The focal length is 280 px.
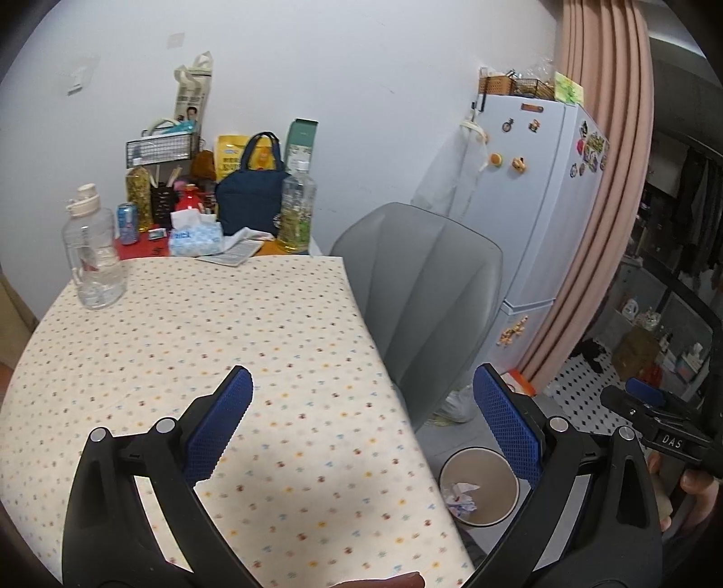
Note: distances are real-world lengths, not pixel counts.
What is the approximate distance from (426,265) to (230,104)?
89.2 centimetres

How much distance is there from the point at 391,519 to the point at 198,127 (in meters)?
1.140

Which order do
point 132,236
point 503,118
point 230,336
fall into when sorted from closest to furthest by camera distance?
point 230,336, point 132,236, point 503,118

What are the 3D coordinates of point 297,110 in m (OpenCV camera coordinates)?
(-0.240, -0.674, 0.868)

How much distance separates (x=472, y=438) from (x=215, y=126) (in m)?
1.703

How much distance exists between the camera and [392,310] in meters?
0.776

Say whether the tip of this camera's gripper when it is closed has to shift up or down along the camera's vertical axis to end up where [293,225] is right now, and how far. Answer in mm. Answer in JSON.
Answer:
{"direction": "up", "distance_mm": 199}

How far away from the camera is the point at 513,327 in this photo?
3.634 ft

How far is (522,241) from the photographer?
94.7 cm

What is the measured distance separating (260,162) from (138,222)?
43.7 centimetres

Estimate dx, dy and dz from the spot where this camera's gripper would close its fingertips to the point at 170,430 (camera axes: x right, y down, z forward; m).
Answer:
(-0.056, 0.007, -0.071)

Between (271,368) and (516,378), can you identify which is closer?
(271,368)

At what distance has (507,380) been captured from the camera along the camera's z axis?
131.8cm

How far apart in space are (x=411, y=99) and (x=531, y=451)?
125.9cm

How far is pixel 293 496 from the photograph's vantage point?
0.223 m

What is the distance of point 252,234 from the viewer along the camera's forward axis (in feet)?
2.316

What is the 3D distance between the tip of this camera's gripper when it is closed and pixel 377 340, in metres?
0.695

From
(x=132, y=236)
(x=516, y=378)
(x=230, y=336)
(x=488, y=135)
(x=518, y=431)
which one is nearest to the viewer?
(x=518, y=431)

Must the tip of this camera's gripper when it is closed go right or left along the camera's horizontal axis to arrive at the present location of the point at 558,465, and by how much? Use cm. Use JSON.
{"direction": "right", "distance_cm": 5.1}

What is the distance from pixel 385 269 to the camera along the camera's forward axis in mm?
768

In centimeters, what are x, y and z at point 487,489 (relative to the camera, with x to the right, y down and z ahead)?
(38.7, 61.5, 62.5)

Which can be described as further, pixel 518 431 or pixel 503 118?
pixel 503 118

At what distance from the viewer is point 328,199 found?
1.110m

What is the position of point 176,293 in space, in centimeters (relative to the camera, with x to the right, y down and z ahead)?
(-36.5, 0.7, 46.1)

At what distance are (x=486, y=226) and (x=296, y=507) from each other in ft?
3.901

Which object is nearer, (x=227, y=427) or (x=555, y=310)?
(x=227, y=427)

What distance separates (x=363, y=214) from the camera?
47.44 inches
